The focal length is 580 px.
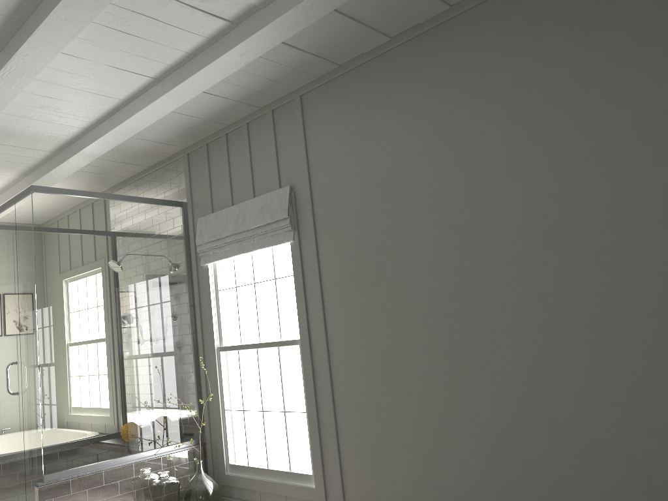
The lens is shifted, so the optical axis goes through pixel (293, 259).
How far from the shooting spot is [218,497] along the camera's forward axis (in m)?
4.03

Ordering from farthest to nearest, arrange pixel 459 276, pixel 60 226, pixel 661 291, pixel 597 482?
pixel 60 226
pixel 459 276
pixel 597 482
pixel 661 291

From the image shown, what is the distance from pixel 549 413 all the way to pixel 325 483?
150 centimetres

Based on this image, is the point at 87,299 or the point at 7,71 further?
the point at 87,299

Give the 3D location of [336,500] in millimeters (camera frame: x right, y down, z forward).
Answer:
(254, 1447, 3459)

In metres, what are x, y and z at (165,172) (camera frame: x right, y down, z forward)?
(-1.09, -0.74, 4.88)

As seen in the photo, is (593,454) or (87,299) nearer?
(593,454)

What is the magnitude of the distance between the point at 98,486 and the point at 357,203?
8.15 feet

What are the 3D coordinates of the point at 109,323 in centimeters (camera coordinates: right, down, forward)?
(-130, 45, 405)

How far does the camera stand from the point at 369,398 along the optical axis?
3.30 meters

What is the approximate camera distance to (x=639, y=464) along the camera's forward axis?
233 centimetres

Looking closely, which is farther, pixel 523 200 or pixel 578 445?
pixel 523 200

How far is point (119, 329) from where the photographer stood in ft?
13.4

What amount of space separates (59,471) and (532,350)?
2925 millimetres

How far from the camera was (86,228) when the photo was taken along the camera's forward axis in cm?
405

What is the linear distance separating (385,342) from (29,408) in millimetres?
2358

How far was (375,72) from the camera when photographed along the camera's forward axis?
3320mm

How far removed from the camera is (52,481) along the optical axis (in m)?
3.58

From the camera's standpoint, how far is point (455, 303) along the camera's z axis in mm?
2929

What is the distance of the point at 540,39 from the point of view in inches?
104

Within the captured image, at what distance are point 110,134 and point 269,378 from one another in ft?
6.52

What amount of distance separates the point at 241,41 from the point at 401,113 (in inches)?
37.4

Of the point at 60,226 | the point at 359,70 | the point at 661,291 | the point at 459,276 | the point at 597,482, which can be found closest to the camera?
the point at 661,291
